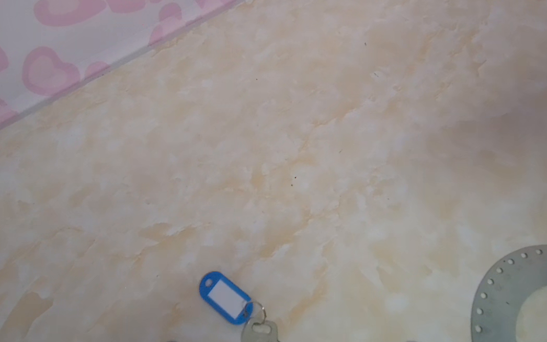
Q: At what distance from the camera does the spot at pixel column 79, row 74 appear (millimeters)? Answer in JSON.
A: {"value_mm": 450}
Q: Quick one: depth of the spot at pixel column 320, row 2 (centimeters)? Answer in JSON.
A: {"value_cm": 44.7}
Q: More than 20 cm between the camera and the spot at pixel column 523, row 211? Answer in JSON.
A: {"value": true}
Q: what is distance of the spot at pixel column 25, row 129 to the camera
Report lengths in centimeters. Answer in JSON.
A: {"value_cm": 40.6}
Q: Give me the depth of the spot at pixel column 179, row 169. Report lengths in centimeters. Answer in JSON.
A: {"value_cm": 34.5}
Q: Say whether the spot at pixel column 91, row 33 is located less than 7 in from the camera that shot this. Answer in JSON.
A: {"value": false}
